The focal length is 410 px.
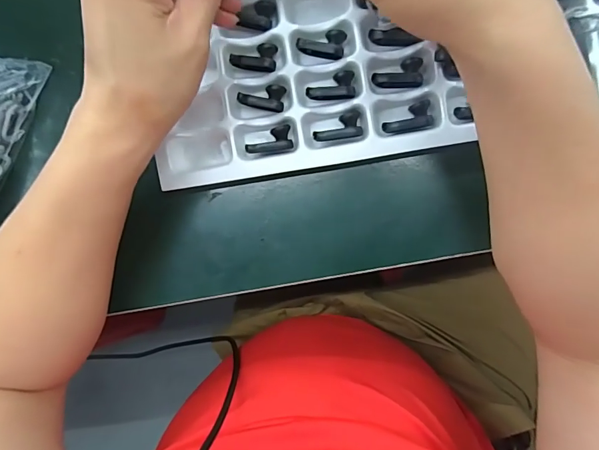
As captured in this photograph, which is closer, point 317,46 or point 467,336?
point 317,46

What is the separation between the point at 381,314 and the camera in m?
0.487

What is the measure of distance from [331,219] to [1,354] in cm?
24.4

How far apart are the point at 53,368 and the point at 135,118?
0.626 ft

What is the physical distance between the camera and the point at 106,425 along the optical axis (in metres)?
1.049

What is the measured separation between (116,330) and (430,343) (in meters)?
0.821

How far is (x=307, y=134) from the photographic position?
30.6 cm

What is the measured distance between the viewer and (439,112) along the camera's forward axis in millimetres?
289

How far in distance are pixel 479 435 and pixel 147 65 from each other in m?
0.465

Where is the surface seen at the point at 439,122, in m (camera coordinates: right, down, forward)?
(0.099, -0.073, 0.288)

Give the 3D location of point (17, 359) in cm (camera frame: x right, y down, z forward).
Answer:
(-18.9, 9.0, 27.3)

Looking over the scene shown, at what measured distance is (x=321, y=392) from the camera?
343mm

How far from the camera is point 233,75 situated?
312mm

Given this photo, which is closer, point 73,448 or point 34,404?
point 34,404

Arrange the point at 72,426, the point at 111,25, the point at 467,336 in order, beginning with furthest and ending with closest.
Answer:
1. the point at 72,426
2. the point at 467,336
3. the point at 111,25

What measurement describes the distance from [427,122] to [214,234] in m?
0.179

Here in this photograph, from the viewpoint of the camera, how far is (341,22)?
0.970ft

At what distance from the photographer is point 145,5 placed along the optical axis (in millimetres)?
215

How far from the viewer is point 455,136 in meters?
0.281

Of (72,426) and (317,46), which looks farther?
(72,426)

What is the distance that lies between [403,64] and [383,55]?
16 millimetres

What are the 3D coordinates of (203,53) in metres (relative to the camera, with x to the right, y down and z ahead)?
(-0.058, -0.104, 0.246)

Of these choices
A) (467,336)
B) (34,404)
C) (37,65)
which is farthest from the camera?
(467,336)
